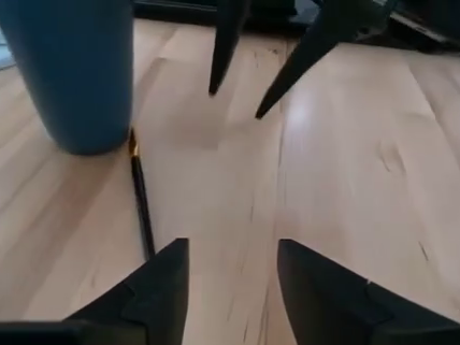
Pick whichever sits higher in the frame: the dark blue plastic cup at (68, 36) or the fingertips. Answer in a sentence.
In the frame, the dark blue plastic cup at (68, 36) appears higher than the fingertips.
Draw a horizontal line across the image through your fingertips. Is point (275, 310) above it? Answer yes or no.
No.
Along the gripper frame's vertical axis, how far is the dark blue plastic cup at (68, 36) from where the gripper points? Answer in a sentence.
It's 0.073 meters up in the gripper's frame.
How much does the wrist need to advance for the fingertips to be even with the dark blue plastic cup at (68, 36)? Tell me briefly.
0.103 meters or so.
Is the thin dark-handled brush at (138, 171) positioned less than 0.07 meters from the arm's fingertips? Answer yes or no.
No.
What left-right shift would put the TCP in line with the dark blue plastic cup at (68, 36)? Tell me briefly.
Should be 0.082 meters left.
